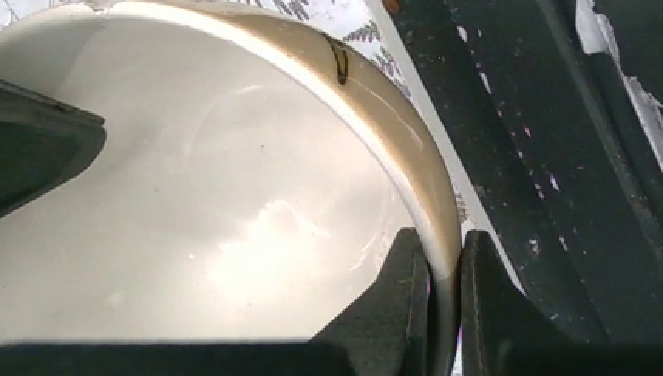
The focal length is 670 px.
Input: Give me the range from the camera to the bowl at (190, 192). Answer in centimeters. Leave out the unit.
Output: 19.3
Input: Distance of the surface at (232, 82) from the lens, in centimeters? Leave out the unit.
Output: 17.3
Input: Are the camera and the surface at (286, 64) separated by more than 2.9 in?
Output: Yep
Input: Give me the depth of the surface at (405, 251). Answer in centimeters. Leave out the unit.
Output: 12.5
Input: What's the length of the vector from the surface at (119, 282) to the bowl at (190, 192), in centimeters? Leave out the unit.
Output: 2.9
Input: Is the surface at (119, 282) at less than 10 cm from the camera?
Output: Nope
